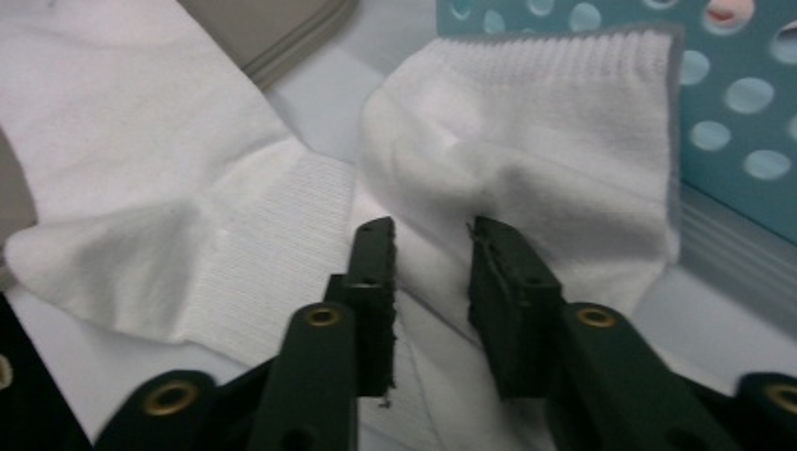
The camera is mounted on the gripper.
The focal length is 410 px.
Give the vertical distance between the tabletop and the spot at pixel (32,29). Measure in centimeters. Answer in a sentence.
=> It's 1.6 cm up.
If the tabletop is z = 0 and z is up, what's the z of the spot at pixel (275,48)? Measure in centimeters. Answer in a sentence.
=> Its height is 0.0 cm.
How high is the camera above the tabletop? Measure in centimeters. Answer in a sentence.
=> It's 11.6 cm up.
